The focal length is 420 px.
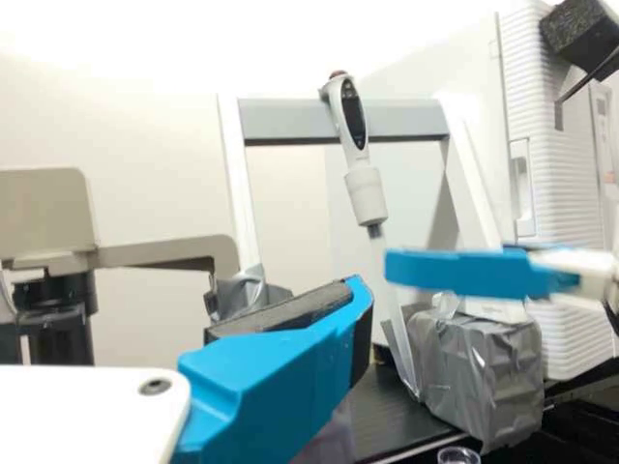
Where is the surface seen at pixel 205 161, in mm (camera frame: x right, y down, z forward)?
(-261, -177, 1064)

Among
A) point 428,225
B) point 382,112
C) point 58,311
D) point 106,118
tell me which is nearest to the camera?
point 58,311

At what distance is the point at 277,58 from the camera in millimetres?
1124

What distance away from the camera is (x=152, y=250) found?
36.8cm

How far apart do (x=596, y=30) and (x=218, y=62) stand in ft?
2.81

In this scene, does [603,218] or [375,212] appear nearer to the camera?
[375,212]

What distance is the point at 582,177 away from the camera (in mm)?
518

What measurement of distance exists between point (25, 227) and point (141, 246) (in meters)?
0.08

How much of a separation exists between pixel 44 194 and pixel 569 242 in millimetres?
531

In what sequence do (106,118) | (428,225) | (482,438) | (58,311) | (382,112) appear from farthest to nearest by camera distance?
(106,118) > (428,225) > (382,112) > (482,438) > (58,311)

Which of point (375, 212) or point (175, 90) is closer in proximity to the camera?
point (375, 212)

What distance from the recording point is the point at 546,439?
2.408 feet

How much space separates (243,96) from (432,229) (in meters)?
0.31

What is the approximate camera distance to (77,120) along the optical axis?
0.98 m

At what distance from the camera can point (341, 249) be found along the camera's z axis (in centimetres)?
74.9

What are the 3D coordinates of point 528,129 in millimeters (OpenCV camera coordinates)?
(250, -118, 487)

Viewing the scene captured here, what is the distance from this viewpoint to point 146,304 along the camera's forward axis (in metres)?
1.05

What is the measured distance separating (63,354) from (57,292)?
5.3 centimetres

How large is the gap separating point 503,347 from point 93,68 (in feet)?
3.36

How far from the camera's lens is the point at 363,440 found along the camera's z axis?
461mm

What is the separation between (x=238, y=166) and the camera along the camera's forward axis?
0.42m

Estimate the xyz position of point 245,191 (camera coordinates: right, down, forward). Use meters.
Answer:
(-0.063, -0.039, 0.411)

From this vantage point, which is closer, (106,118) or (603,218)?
(603,218)
